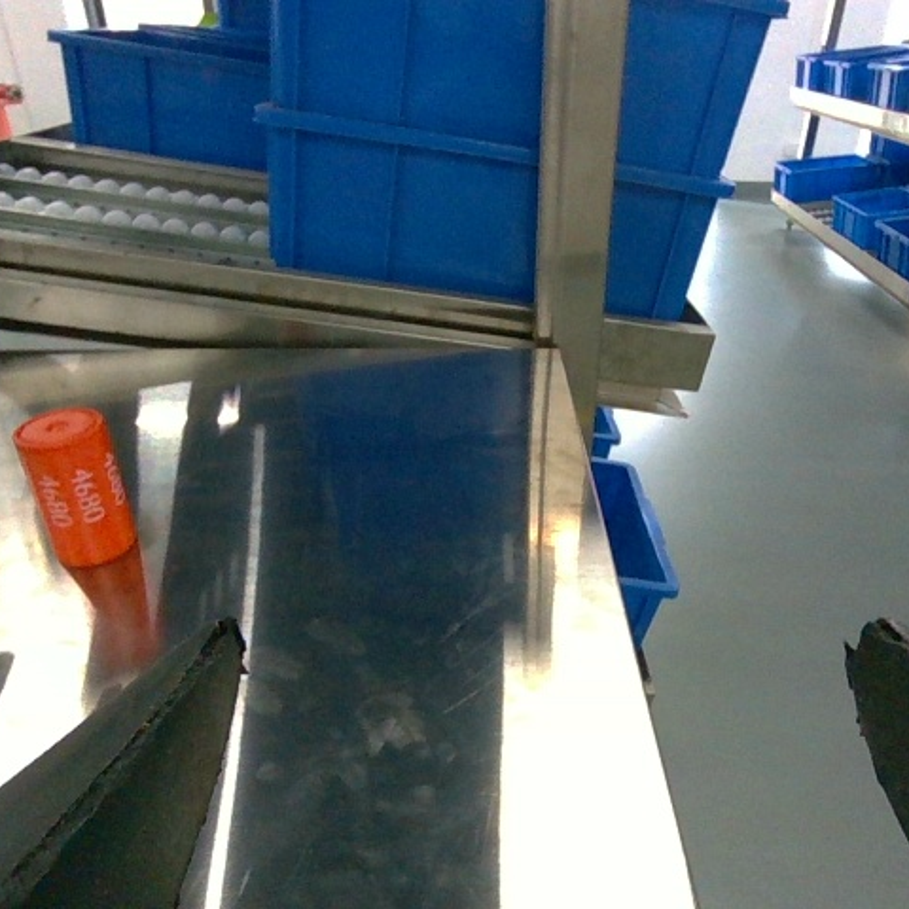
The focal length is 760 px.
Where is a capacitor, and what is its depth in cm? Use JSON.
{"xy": [82, 489], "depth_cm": 42.4}
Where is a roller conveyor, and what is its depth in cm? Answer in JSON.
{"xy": [99, 188], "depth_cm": 106.6}
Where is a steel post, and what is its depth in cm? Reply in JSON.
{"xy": [586, 188], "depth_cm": 67.8}
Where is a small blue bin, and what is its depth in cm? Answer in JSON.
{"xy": [635, 550], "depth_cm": 122.1}
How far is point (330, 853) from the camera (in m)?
0.296
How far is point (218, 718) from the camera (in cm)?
9.1
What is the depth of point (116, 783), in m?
0.069
